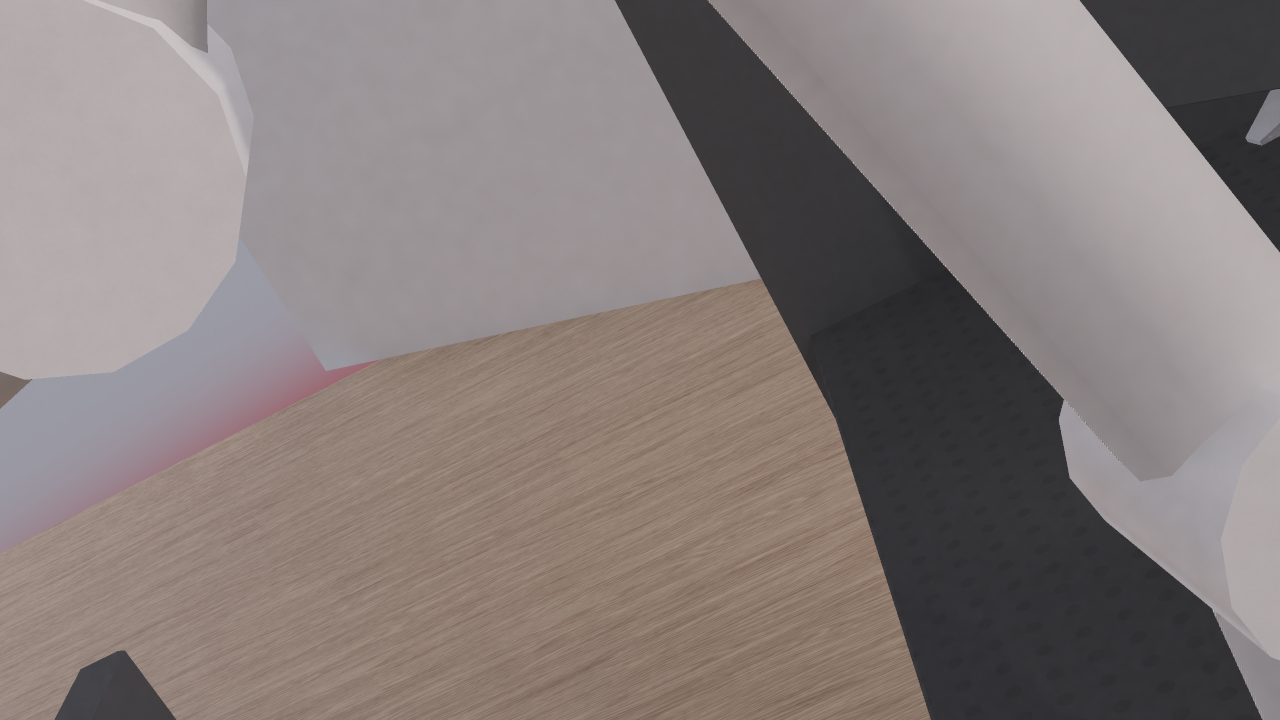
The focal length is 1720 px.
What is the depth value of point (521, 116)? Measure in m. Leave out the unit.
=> 4.130
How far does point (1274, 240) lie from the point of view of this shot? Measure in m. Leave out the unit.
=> 0.944
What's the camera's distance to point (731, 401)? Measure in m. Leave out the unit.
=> 3.496
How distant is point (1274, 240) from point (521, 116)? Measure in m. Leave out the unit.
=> 3.290
